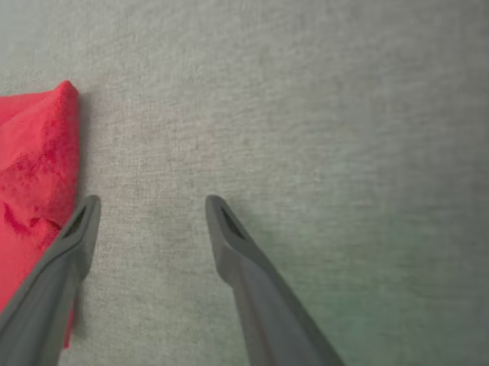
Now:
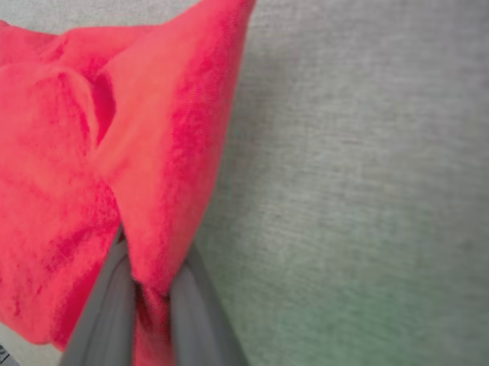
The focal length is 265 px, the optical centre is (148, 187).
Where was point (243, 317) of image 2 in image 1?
[147, 239]
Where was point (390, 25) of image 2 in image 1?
[196, 13]
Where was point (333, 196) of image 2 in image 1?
[183, 130]
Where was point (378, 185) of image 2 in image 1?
[206, 113]
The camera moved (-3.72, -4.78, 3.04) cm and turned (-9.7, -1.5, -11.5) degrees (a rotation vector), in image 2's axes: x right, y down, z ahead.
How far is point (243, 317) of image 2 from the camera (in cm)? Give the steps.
Same point in image 1: (147, 239)
Lens distortion: small
Without the rotation = (147, 239) rotated by (9.7, 1.5, 11.5) degrees = (148, 193)
Parallax in y = 193 - 317 = -124 px
Pixels from centre = 193 - 187 = 6 px
Depth = (focal length × move down - pixels from centre × move ahead) / parallax = (265 × (-4.78) - 6 × 3.04) / (-124) = (-1266.7 - 18.24) / (-124) = -1284.94 / (-124) = 10.4 cm
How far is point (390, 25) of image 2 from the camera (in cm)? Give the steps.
Same point in image 1: (196, 13)
Lens distortion: too large to triangulate
Depth ≈ 8.8 cm
